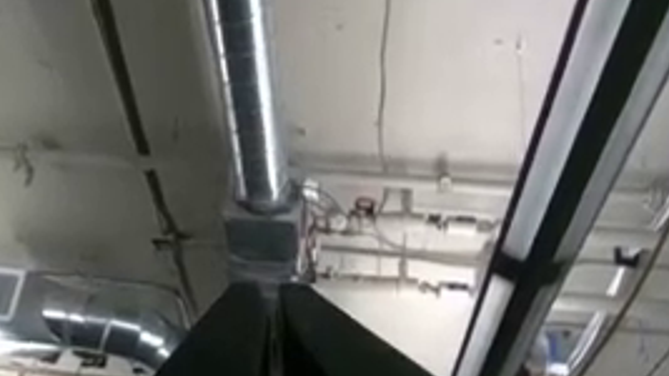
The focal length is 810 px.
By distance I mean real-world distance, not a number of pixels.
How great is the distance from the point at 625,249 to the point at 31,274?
2.484m

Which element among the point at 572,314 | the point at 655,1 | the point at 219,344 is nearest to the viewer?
the point at 219,344

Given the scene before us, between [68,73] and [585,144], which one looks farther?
[68,73]

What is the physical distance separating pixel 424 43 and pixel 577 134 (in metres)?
0.740

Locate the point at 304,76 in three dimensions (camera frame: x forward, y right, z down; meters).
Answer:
(2.656, -0.107, -0.362)

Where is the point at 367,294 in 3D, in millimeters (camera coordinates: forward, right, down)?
(3540, 122, 453)

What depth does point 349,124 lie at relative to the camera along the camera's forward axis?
2.835 m

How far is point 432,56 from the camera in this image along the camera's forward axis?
2.579 metres

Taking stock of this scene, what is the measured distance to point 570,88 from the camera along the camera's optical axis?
184.5cm

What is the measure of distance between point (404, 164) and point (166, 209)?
0.979 meters

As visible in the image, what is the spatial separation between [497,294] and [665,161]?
82.7 centimetres

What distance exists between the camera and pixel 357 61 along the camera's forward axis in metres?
2.599

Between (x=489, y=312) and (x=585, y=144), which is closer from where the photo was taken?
(x=585, y=144)

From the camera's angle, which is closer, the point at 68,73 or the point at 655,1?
the point at 655,1

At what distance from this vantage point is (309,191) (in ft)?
10.228

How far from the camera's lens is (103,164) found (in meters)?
3.047

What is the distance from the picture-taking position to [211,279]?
3.666 metres

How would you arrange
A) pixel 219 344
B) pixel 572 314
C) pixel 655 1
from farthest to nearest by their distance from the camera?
pixel 572 314
pixel 655 1
pixel 219 344

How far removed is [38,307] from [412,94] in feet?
6.294

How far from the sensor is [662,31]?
163.4cm

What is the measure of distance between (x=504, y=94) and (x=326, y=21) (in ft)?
2.098

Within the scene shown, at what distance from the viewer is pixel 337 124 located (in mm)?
2837

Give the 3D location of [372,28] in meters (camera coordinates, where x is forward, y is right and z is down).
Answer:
(2.480, 0.102, -0.477)
